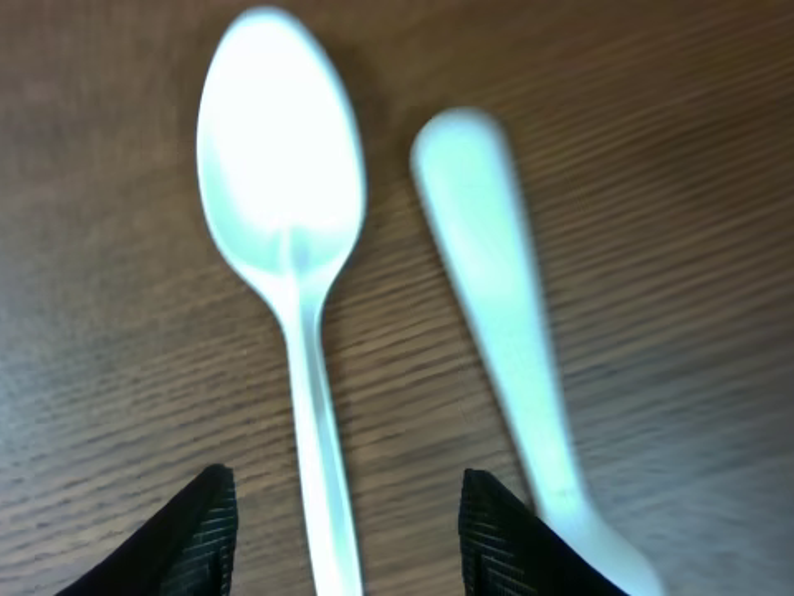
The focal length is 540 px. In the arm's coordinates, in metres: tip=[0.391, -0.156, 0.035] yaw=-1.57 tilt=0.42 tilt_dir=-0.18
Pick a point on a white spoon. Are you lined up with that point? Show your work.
White spoon: at (460, 156)
Spot straight below the gripper: (334, 429)
Offset right in the picture ≈ 0.030 m
Offset up in the picture ≈ 0.068 m
Picture right, in the arm's axes = (cos(yaw), sin(yaw)) = (cos(-1.57), sin(-1.57)) = (0.001, -1.000)
Picture up, in the arm's axes = (-sin(yaw), cos(yaw)) = (1.000, 0.001)
Move = offset right × picture right + offset up × picture up = 0.030 × (0.001, -1.000) + 0.068 × (1.000, 0.001) = (0.068, -0.030) m
Goal = tip + move = (0.391, -0.156) + (0.068, -0.030) = (0.459, -0.186) m
Distance to move = √(0.068² + (-0.030)²) = 0.074 m
Lined up (within 0.02 m)? 0.074 ≥ 0.02, so no
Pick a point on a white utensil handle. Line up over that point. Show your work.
White utensil handle: at (325, 489)
Spot straight below the gripper: (334, 429)
Offset right in the picture ≈ -0.002 m
Offset up in the picture ≈ -0.015 m
Picture right, in the arm's axes = (cos(yaw), sin(yaw)) = (cos(-1.57), sin(-1.57)) = (0.001, -1.000)
Picture up, in the arm's axes = (-sin(yaw), cos(yaw)) = (1.000, 0.001)
Move = offset right × picture right + offset up × picture up = -0.002 × (0.001, -1.000) + (-0.015) × (1.000, 0.001) = (-0.015, 0.002) m
Goal = tip + move = (0.391, -0.156) + (-0.015, 0.002) = (0.376, -0.154) m
Distance to move = √((-0.015)² + 0.002²) = 0.015 m
Already lined up (within 0.02 m)? 0.015 < 0.02, so yes
